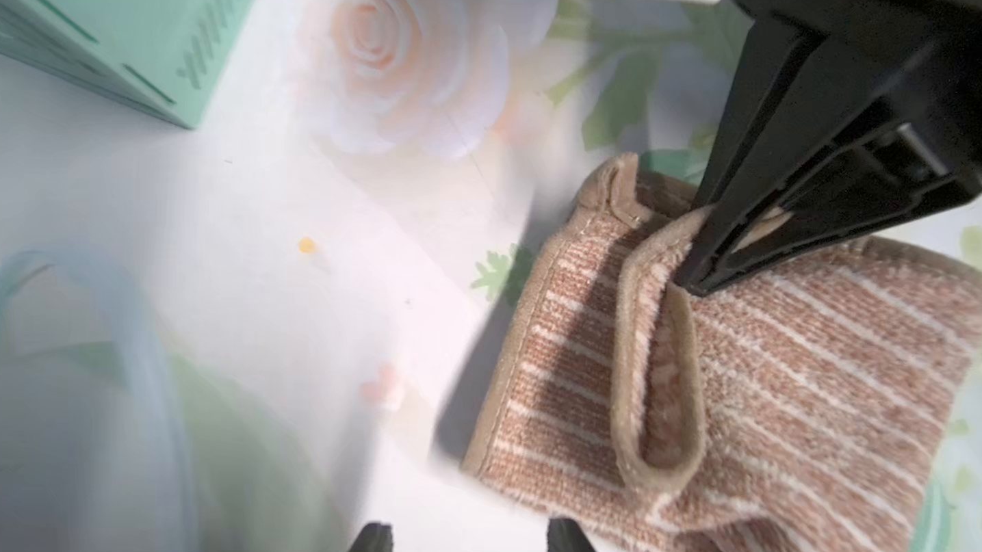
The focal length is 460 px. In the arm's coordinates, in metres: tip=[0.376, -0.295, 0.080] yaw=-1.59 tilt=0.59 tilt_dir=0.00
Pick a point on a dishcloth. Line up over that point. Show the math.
Dishcloth: pixel (727, 427)
Going straight down, the gripper lands at: (475, 443)
Gap right in the image ~ 0.076 m
Gap up in the image ~ 0.006 m
Image right, in the arm's axes = (cos(yaw), sin(yaw)) = (cos(-1.59), sin(-1.59)) = (-0.019, -1.000)
Image up, in the arm's axes = (-sin(yaw), cos(yaw)) = (1.000, -0.019)
Move = gap right * image right + gap up * image up = 0.076 * (-0.019, -1.000) + 0.006 * (1.000, -0.019) = (0.005, -0.076) m
Goal = tip + move = (0.376, -0.295) + (0.005, -0.076) = (0.381, -0.371) m
Length of the move = sqrt(0.005**2 + (-0.076)**2) = 0.076 m
Lined up to begin with (within 0.02 m)? 0.076 >= 0.02, so no
